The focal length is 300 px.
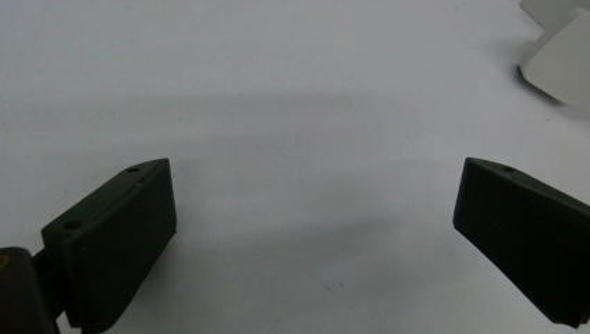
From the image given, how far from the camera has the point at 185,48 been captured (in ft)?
0.42

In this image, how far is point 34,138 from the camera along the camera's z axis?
0.10 m

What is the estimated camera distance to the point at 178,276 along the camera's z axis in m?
0.10

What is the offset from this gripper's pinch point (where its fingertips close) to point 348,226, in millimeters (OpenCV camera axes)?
(10, 20, 3)

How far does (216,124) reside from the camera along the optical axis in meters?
0.12

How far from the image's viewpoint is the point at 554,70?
0.15m

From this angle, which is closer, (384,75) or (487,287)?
(487,287)

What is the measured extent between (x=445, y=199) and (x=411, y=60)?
0.07 metres

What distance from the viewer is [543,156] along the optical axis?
0.482 feet

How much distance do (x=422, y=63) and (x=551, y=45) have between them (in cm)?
5.9

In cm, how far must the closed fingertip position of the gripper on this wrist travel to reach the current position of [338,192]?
1.3

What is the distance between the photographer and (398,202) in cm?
12.2

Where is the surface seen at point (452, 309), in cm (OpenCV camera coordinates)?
(5.9, 5.3, 11.2)

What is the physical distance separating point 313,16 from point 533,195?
0.400 ft

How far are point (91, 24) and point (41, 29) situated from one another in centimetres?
1.7

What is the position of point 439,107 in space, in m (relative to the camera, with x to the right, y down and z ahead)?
(0.069, -0.028, 0.144)

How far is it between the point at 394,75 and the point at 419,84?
0.044 ft

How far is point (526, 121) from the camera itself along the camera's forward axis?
0.501 ft

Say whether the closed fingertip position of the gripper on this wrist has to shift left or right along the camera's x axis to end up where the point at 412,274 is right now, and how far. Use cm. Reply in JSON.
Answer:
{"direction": "right", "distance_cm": 3.4}

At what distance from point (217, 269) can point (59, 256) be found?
53 mm

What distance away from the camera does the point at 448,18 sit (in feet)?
0.55

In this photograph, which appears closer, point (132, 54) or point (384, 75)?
point (132, 54)

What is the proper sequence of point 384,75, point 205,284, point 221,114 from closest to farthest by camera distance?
point 205,284 < point 221,114 < point 384,75

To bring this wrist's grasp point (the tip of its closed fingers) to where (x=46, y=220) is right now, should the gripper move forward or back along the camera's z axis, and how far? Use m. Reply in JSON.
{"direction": "back", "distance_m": 0.017}

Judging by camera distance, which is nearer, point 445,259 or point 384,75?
point 445,259

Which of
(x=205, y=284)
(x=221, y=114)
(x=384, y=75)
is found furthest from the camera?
(x=384, y=75)

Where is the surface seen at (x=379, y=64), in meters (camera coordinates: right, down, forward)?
(0.041, -0.050, 0.146)
